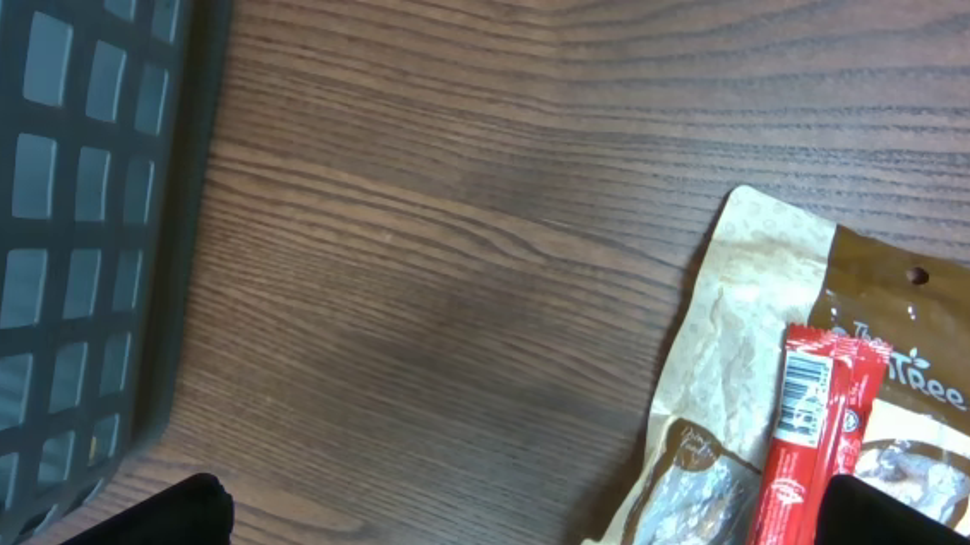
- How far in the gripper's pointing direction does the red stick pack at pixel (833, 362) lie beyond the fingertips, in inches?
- roughly 4.0in
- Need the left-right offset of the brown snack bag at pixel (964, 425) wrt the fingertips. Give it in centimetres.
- right: 16.8cm
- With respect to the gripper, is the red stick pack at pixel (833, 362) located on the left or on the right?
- right
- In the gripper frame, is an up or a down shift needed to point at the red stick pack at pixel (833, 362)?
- down
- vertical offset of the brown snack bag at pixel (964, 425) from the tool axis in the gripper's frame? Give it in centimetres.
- down: 5.7cm
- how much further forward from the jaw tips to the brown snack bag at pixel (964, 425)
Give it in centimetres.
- roughly 9.5cm
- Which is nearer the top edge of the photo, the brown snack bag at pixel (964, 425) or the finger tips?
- the brown snack bag at pixel (964, 425)
